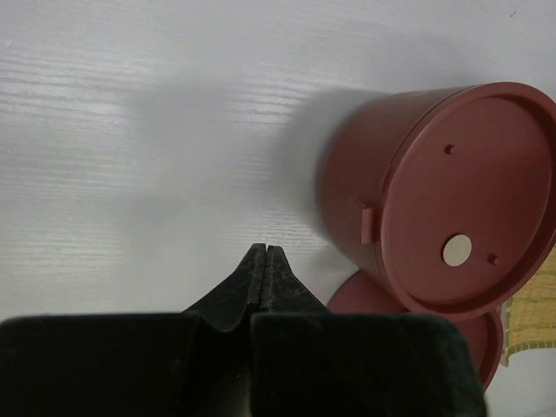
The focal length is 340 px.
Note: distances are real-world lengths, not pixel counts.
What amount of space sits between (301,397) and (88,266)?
236 millimetres

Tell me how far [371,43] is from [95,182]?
214 mm

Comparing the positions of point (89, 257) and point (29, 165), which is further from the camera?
point (89, 257)

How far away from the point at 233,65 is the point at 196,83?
0.027 m

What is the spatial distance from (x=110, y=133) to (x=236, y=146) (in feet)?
0.261

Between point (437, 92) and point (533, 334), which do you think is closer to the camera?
point (437, 92)

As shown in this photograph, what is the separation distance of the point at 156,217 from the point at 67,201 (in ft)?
0.178

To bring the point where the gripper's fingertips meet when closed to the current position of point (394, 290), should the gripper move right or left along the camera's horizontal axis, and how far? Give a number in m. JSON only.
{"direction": "right", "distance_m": 0.071}

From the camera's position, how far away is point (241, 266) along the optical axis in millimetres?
113

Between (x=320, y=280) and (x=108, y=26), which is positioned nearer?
(x=108, y=26)

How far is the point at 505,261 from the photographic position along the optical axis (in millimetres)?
225

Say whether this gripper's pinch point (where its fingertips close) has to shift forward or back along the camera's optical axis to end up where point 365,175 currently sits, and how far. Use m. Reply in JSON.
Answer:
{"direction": "forward", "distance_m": 0.049}

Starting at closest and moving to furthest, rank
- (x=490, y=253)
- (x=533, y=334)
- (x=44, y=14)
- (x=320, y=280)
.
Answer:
(x=44, y=14)
(x=490, y=253)
(x=320, y=280)
(x=533, y=334)

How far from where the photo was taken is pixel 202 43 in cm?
21.2

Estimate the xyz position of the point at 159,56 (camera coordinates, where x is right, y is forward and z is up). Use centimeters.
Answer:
(-7.4, 20.6, 9.5)

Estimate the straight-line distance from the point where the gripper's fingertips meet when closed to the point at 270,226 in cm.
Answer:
11.2

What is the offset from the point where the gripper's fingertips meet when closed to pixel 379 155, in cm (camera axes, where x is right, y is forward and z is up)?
(6.1, 4.1, 4.8)

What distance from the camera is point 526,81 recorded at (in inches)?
12.00

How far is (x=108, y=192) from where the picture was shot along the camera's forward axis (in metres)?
0.217

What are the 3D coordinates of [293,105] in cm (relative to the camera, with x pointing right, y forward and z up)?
(0.9, 24.2, 7.7)

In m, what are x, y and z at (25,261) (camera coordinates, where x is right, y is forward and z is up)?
(-0.161, 0.213, -0.031)

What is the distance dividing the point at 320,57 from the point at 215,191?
0.120m

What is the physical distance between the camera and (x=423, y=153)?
17.9 cm

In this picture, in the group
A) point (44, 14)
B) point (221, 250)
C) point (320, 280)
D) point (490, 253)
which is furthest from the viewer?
point (320, 280)

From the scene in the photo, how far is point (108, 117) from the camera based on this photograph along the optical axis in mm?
205

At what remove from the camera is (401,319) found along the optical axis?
3.4 cm

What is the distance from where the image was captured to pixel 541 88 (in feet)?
1.028
